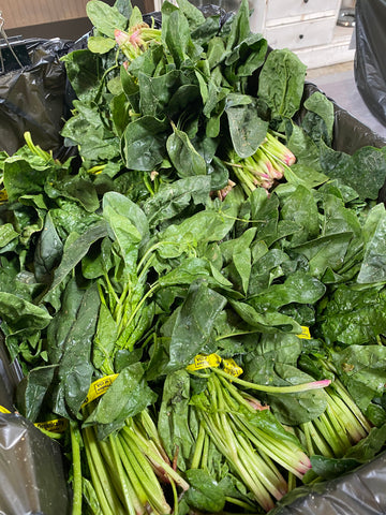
> the depth at the point at (x=99, y=382)? Round it.
It's about 51 cm away.
> Estimate the distance between the camera and the yellow label tag seen at (x=100, y=387). Round it.
Roughly 52 cm.
> For this image, determine the depth of the spinach leaf seen at (x=75, y=353). Round it.
That's 52 cm.
> Find the distance between the point at (x=333, y=255) and the camera. Round it.
Roughly 59 cm.
> Please tell me the depth of the spinach stem seen at (x=276, y=388) as seen from the camera. Round it.
The depth is 52 cm.
> How far is the point at (x=177, y=60) from where the picture was taken? Round it.
That's 65 cm.
> Camera-to-point at (x=47, y=251) range? Round it.
Close to 62 cm.
